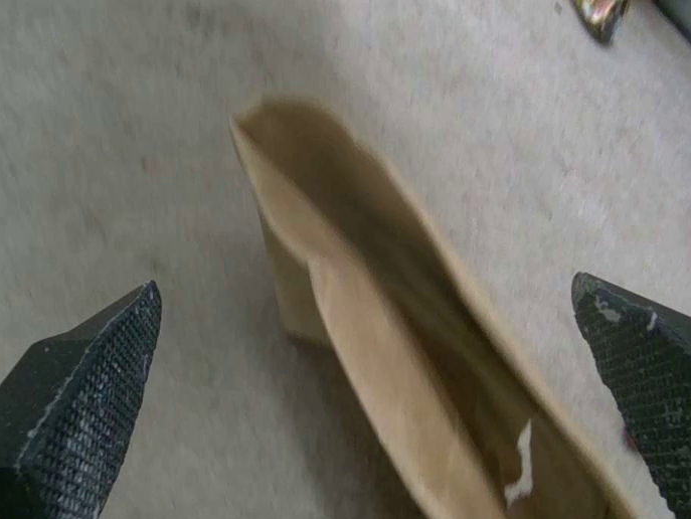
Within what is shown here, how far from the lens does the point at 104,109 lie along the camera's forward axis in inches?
9.61

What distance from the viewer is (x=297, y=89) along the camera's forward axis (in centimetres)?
32.6

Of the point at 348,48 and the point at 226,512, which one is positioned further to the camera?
the point at 348,48

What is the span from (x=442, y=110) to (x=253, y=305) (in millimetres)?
240

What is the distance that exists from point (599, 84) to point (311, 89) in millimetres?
455

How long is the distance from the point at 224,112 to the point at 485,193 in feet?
0.650

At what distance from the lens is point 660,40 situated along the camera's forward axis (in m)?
0.910

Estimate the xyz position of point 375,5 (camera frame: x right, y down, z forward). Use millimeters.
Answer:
(26, -170, 441)

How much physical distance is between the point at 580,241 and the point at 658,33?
2.361 feet

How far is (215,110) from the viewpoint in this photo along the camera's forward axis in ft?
0.919

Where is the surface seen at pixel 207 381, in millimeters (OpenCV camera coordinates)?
(-57, 38, 199)

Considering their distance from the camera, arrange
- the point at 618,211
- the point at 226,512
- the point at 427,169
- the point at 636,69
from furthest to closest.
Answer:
1. the point at 636,69
2. the point at 618,211
3. the point at 427,169
4. the point at 226,512

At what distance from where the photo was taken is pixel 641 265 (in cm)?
43.5

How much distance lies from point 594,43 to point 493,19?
235 millimetres

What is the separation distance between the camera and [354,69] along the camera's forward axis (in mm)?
373

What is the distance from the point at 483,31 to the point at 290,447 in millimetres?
438

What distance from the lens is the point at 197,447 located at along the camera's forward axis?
0.185 meters

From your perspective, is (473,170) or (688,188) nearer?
(473,170)

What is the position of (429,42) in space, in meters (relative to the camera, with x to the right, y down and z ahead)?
(0.077, -0.149, 0.456)

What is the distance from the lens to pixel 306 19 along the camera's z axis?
0.373 m

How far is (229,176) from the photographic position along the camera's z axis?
0.855ft

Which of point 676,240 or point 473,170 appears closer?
point 473,170

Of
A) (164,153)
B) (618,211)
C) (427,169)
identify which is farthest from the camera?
(618,211)
